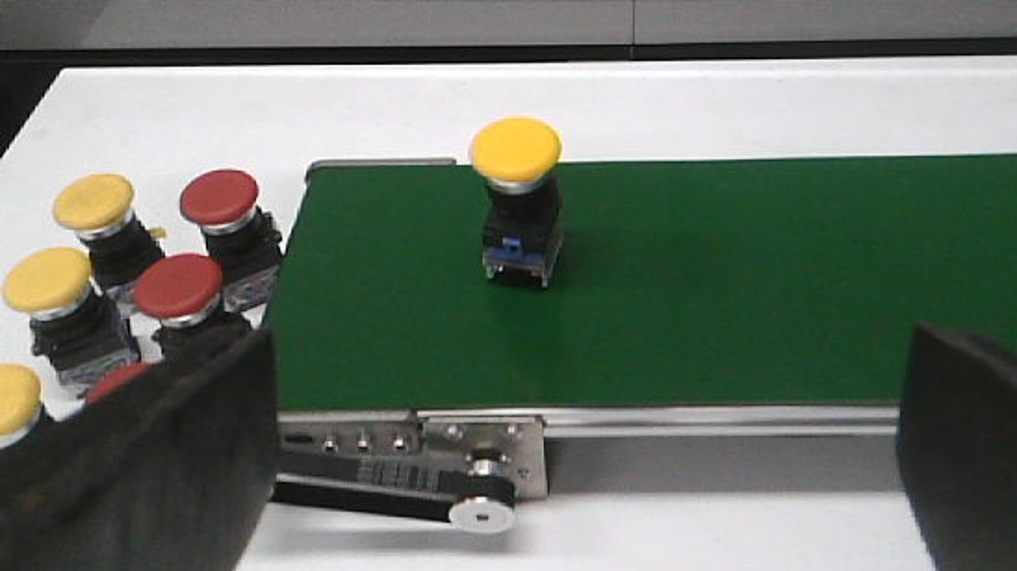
Operator: Do you know how wide the yellow button near (516,149) is in millimetres? Answer in JSON.
Robot: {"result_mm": 37}
